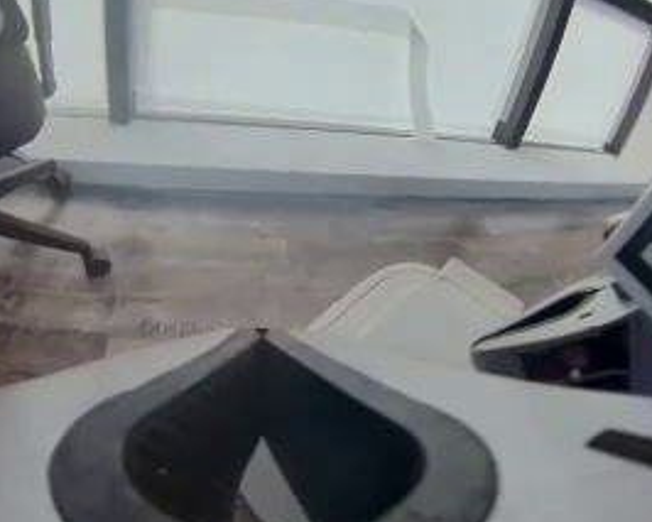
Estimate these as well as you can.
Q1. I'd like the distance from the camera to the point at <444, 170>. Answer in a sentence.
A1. Looking through the camera, the point at <444, 170> is about 1.328 m away.

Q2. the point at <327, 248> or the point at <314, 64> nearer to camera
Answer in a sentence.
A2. Of the point at <327, 248> and the point at <314, 64>, the lower depth value goes to the point at <327, 248>.

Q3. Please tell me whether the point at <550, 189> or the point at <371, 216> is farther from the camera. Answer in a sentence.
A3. Of the point at <550, 189> and the point at <371, 216>, the more remote from the camera is the point at <550, 189>.

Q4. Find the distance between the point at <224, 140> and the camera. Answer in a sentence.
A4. From the look of it, the point at <224, 140> is 1.151 m from the camera.

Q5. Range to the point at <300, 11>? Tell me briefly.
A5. The camera depth at the point at <300, 11> is 1.047 m.

